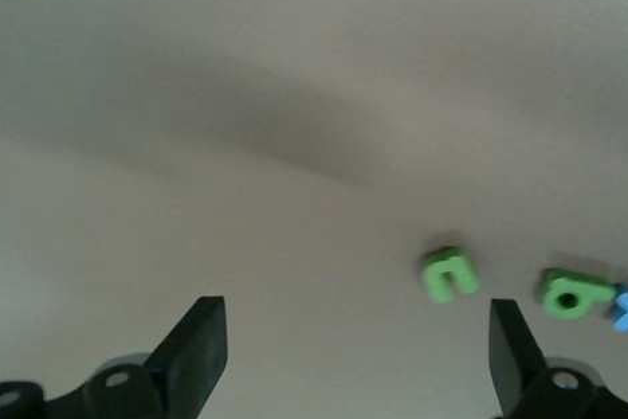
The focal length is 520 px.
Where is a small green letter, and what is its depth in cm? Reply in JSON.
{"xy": [446, 266], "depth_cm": 25.8}
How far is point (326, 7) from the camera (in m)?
0.219
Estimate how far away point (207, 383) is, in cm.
14.0
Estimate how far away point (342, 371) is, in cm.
29.8
